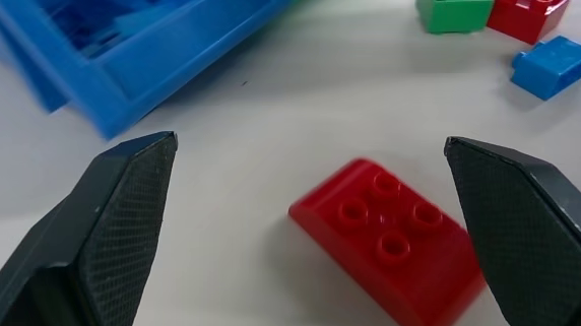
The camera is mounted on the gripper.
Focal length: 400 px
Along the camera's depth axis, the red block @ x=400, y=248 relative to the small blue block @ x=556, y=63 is closer.
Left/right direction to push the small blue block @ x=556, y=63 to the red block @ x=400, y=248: left.
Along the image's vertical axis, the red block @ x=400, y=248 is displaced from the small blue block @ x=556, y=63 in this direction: down.
